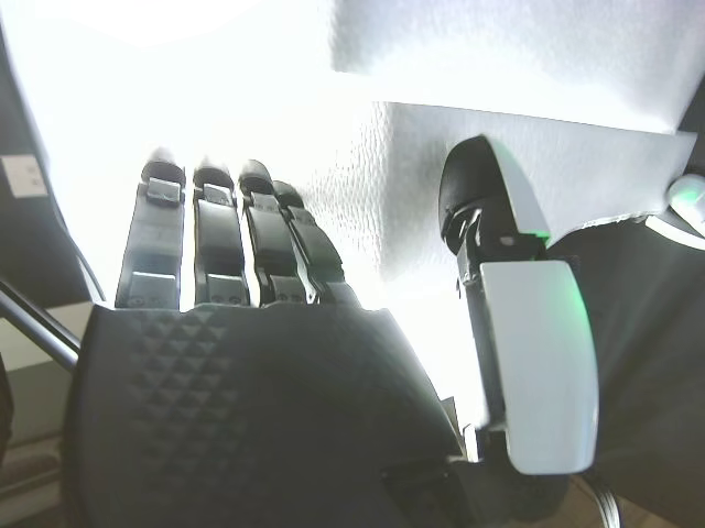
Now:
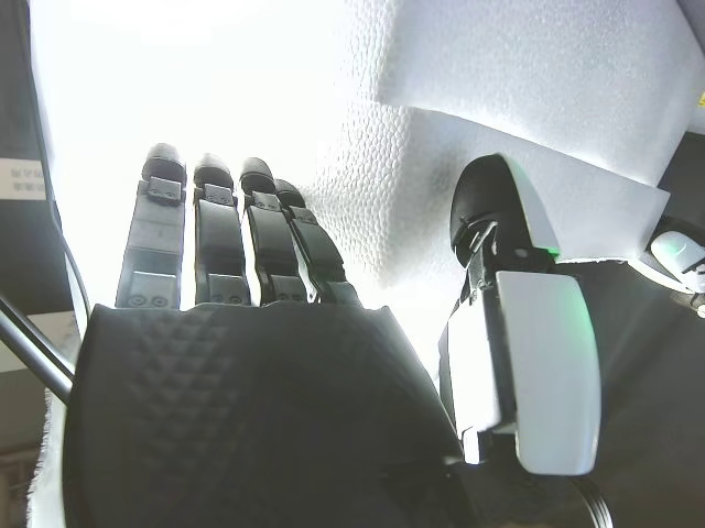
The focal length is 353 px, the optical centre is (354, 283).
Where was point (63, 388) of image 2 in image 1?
hidden
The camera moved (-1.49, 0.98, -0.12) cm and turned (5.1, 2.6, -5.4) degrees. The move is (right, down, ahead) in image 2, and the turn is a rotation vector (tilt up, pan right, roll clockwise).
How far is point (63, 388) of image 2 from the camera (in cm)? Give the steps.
In image 1: hidden, so can't triangulate
Depth: about 33.1 cm
